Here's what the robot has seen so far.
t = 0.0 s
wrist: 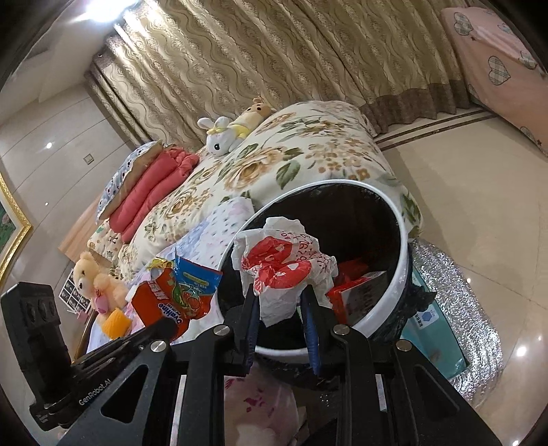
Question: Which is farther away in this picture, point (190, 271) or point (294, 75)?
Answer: Point (294, 75).

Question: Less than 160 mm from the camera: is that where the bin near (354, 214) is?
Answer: No.

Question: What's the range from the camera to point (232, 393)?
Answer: Approximately 154 mm.

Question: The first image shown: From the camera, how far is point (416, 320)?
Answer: Approximately 278 mm.

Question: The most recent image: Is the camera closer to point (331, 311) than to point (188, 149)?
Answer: Yes.

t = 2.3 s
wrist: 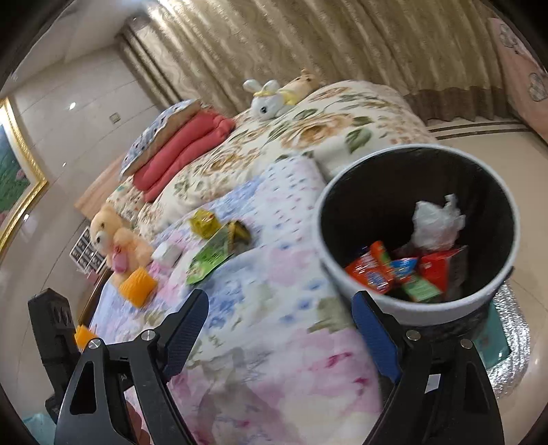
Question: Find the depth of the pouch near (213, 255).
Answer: Approximately 294 mm.

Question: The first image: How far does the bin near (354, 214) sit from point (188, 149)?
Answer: Approximately 1701 mm.

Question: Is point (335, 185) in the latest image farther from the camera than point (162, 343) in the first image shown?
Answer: Yes.

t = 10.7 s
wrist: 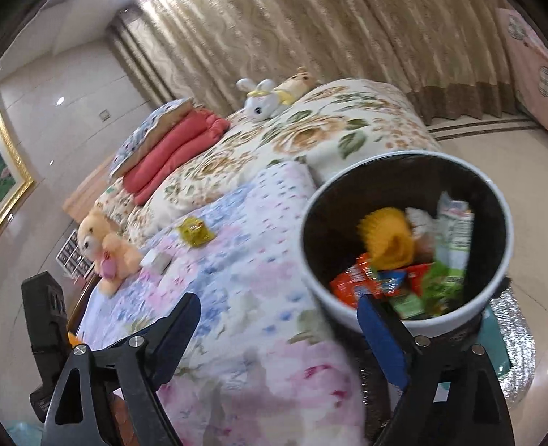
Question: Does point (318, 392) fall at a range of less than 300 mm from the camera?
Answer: Yes.

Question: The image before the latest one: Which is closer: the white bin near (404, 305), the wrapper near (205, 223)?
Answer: The white bin.

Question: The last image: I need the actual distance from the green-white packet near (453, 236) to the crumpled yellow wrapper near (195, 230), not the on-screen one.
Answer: Approximately 360 mm.

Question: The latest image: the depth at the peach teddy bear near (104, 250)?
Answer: Approximately 437 mm.

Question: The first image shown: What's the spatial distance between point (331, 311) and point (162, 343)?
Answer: Approximately 74 mm.

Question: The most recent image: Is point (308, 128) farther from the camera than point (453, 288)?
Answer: Yes.

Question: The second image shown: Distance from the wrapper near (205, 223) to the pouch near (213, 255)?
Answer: Approximately 73 mm.

